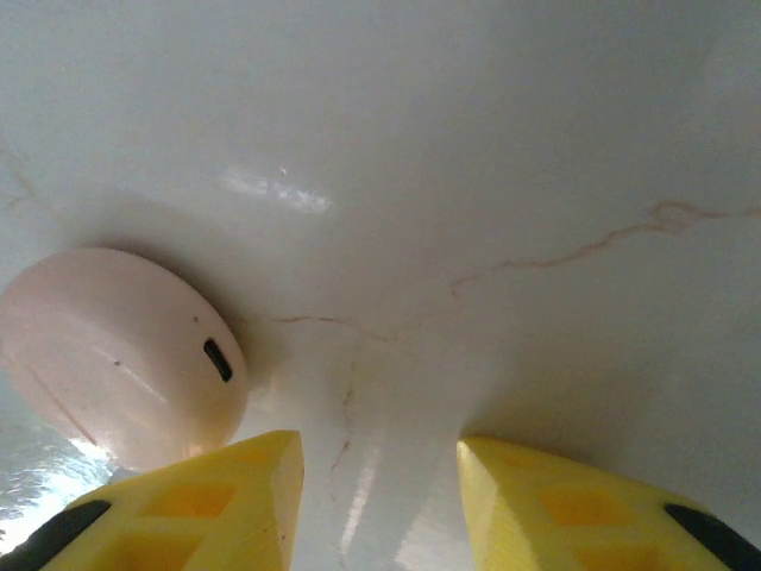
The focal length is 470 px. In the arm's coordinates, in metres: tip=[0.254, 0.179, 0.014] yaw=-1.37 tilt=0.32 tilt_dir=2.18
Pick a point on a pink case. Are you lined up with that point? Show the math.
Pink case: pixel (113, 357)
Spot straight below the gripper: (388, 441)
Gap right in the picture: about -0.041 m
Gap up in the picture: about 0.029 m
Picture right, in the arm's axes = (cos(yaw), sin(yaw)) = (cos(-1.37), sin(-1.37)) = (0.199, -0.980)
Picture up, in the arm's axes = (-sin(yaw), cos(yaw)) = (0.980, 0.199)
Move = gap right * picture right + gap up * picture up = -0.041 * (0.199, -0.980) + 0.029 * (0.980, 0.199) = (0.020, 0.046) m
Target = tip + move = (0.254, 0.179) + (0.020, 0.046) = (0.274, 0.225) m
Length of the move = sqrt(0.020^2 + 0.046^2) = 0.050 m
Lined up (within 0.02 m)? 0.050 >= 0.02, so no
